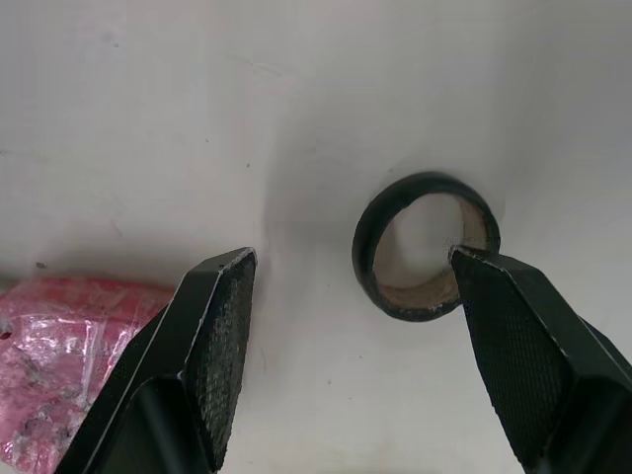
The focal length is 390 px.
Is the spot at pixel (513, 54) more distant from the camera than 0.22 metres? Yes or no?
no

